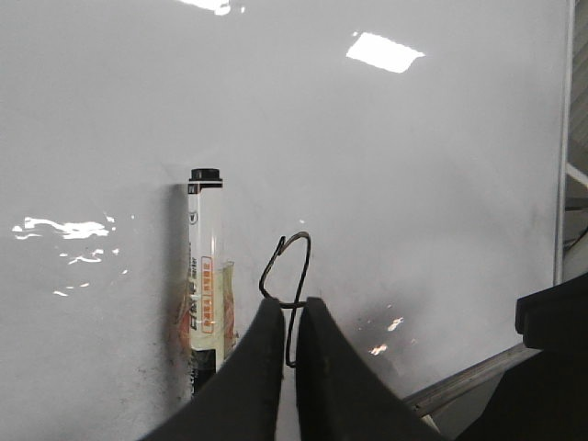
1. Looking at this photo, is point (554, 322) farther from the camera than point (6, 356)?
yes
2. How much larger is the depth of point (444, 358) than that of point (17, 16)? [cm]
Point (444, 358) is farther by 23.0 centimeters.
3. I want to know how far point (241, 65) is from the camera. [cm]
22.8 centimeters.
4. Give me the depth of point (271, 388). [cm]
Roughly 7.4 centimeters.
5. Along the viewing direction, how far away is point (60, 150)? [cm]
Point (60, 150) sits about 17.5 centimeters away.
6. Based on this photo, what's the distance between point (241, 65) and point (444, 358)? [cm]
Around 30.3 centimeters, point to point.
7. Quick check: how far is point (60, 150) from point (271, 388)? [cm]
Just about 14.1 centimeters.
